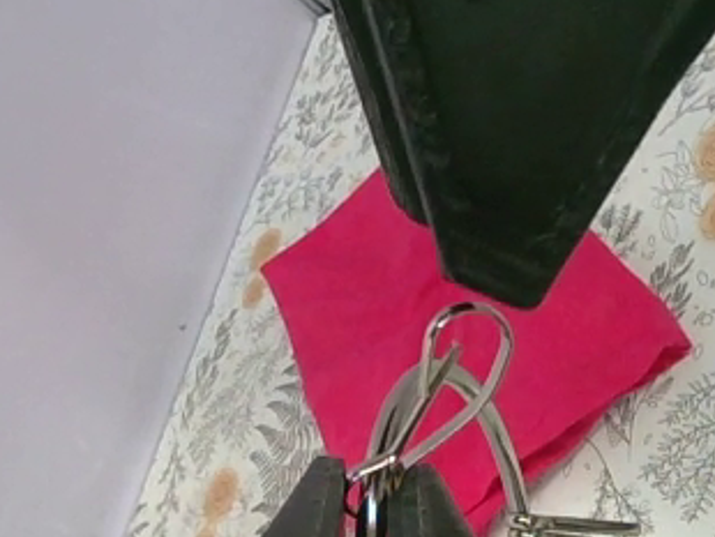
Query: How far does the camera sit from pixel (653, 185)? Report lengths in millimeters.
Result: 484 millimeters
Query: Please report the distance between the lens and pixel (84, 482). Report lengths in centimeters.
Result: 72.7 centimeters
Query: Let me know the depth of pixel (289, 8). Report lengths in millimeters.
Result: 908 millimeters
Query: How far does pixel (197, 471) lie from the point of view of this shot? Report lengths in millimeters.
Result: 679 millimeters
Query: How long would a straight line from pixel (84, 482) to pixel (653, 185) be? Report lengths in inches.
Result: 19.9 inches
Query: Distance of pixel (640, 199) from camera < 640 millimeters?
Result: yes
